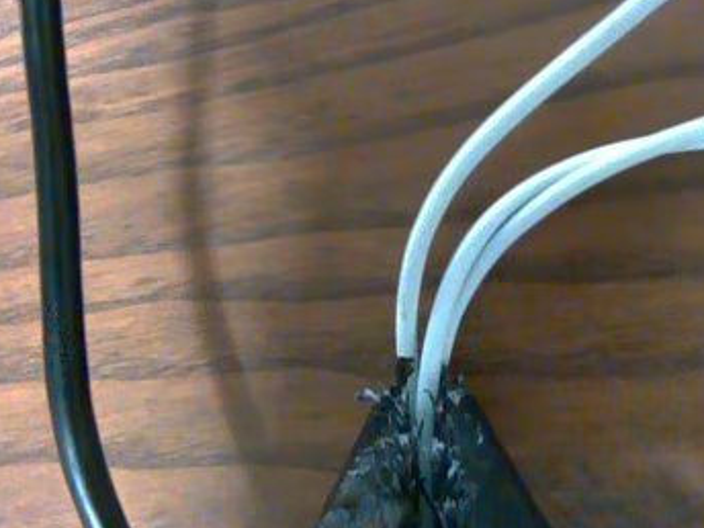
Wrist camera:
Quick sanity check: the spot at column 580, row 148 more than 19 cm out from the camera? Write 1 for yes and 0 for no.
0
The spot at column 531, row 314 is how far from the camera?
About 9.6 cm.
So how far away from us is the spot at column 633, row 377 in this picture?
About 9.2 cm.
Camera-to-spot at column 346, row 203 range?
About 10.5 cm.
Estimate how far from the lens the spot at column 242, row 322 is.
About 11.1 cm.
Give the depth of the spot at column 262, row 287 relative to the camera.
About 11.0 cm.
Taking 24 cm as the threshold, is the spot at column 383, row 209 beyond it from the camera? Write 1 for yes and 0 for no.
0
